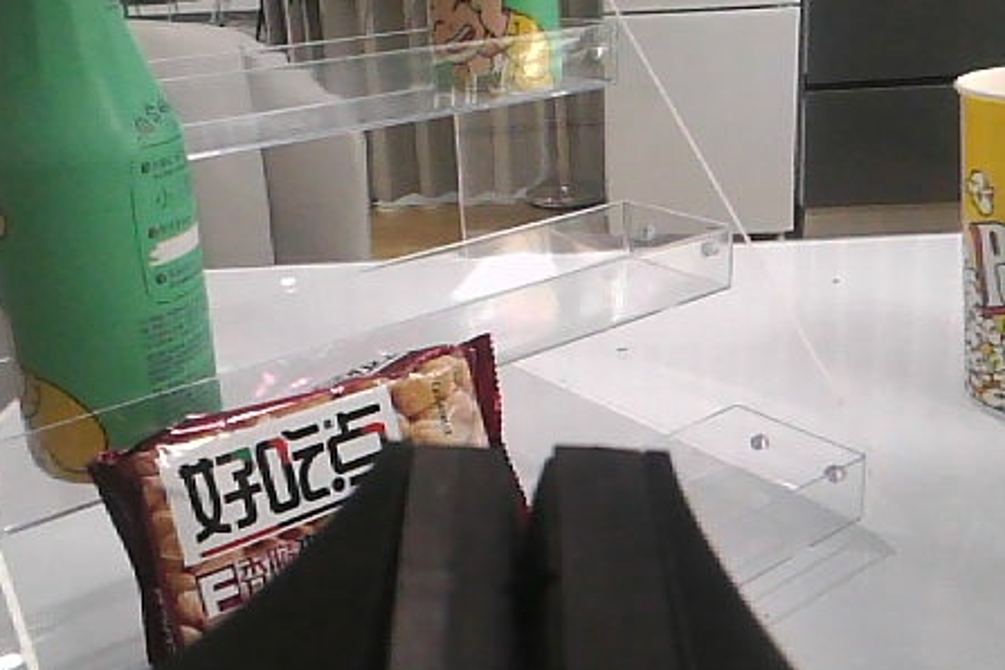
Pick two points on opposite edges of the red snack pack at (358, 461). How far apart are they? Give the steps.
Real size ≈ 13.3 cm
Opposite edges: (131, 558), (497, 403)
Apparent size = sqrt((497 - 131)^2 + (558 - 403)^2) = 397 px
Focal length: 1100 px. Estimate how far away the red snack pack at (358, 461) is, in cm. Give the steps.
Distance from the camera = focal length * real size / apparent size = 1100 * 13.3 / 397 = 36.9 cm
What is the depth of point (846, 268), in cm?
84.7
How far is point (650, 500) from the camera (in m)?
0.103
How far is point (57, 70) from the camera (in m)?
0.338
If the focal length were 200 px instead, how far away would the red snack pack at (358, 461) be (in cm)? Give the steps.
Distance from the camera = focal length * real size / apparent size = 200 * 13.3 / 397 = 6.7 cm
